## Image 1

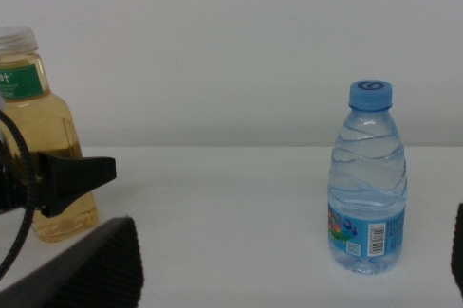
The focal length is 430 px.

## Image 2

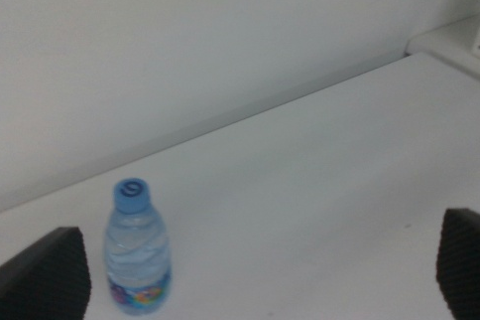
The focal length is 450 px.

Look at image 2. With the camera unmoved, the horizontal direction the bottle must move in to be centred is right.
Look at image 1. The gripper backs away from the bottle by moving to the left.
